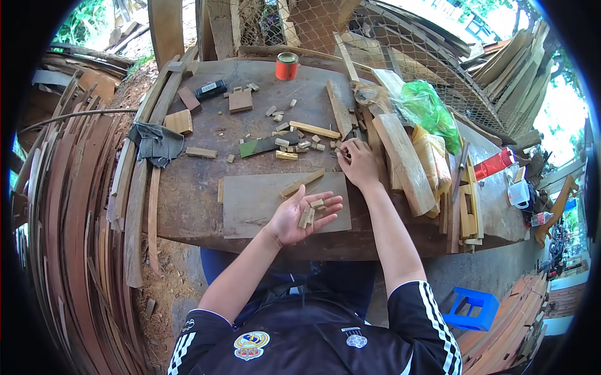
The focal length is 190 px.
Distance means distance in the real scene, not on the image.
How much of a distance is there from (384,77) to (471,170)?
0.552 metres

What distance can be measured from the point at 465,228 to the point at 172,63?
120.7 centimetres

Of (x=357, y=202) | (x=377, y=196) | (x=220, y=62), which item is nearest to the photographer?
(x=377, y=196)

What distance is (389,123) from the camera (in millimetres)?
471

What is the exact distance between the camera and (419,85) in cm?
56.4

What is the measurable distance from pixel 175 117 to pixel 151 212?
29.2cm

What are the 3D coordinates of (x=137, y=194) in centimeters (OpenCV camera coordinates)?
(-45.7, 0.3, 37.9)

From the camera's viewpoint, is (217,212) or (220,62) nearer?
(217,212)

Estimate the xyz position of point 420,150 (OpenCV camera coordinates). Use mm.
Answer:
(378, -141, 532)

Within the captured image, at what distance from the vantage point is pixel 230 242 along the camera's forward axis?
460 mm

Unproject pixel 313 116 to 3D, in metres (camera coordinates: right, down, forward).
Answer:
(0.029, -0.241, 0.565)

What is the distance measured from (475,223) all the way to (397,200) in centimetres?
37.6

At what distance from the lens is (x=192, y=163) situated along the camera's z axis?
0.469 metres

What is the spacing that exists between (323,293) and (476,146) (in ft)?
3.611

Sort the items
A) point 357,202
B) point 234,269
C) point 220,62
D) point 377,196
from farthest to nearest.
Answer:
point 220,62
point 357,202
point 377,196
point 234,269

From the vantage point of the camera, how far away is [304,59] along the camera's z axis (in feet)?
2.448

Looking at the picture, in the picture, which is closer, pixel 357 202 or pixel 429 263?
pixel 357 202

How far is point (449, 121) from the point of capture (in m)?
0.573

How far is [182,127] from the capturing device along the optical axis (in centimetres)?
46.3

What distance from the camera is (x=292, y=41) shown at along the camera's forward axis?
1261 millimetres

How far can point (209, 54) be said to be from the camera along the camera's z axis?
0.983 metres

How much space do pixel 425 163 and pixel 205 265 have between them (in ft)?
2.668

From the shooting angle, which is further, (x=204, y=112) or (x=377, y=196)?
(x=204, y=112)
